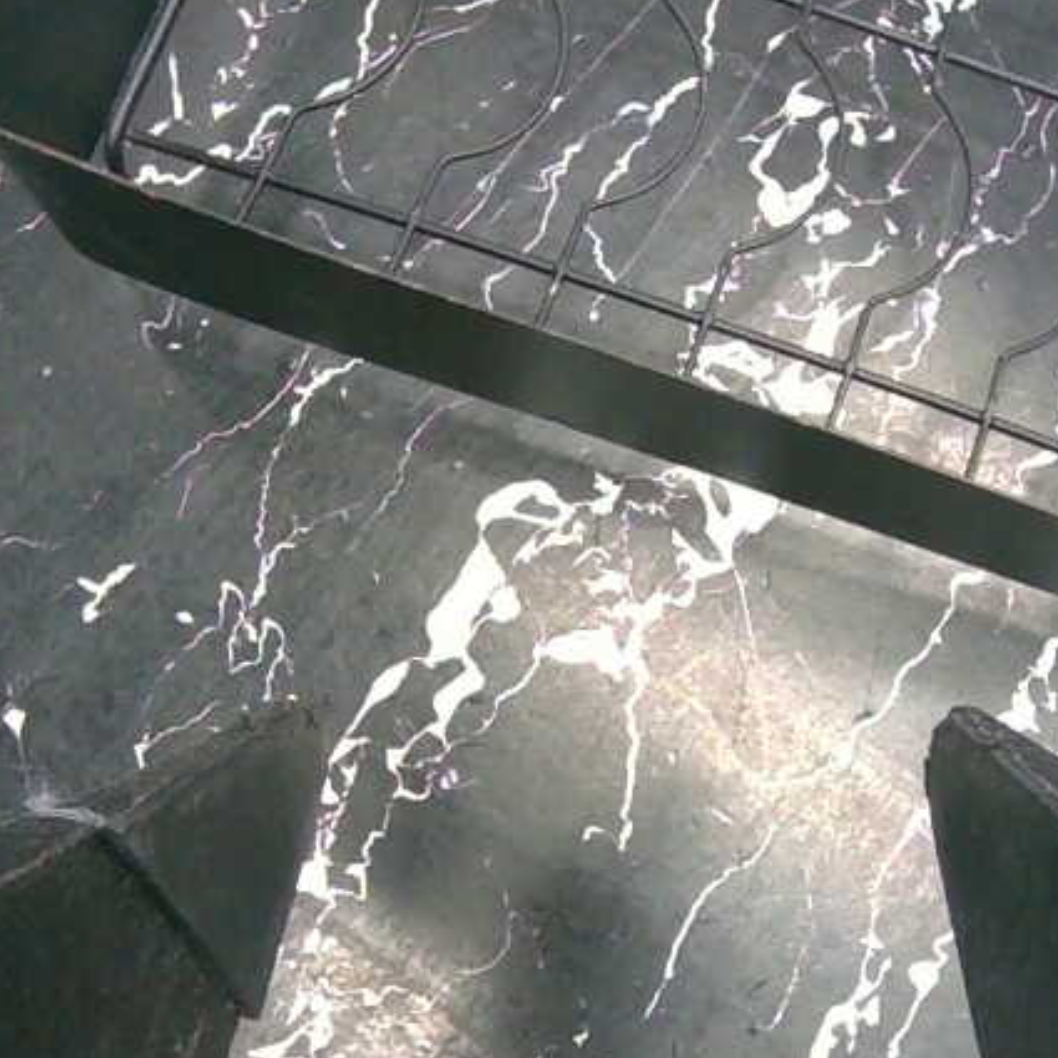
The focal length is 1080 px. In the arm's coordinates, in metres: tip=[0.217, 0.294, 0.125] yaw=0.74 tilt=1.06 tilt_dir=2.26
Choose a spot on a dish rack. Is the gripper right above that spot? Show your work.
Dish rack: at (962, 260)
Where the gripper would land: (592, 760)
Error right in the image ≈ 0.098 m
Error up in the image ≈ 0.133 m
Image right, in the arm's axes = (cos(yaw), sin(yaw)) = (cos(0.74), sin(0.74)) = (0.738, 0.674)
Image up, in the arm's axes = (-sin(yaw), cos(yaw)) = (-0.674, 0.738)
Move = error right · image right + error up · image up = 0.098 · (0.738, 0.674) + 0.133 · (-0.674, 0.738) = (-0.017, 0.164) m
New position = tip + move = (0.217, 0.294) + (-0.017, 0.164) = (0.200, 0.458) m
Distance to move = √((-0.017)² + 0.164²) = 0.165 m
Lined up (within 0.02 m)? 0.165 ≥ 0.02, so no
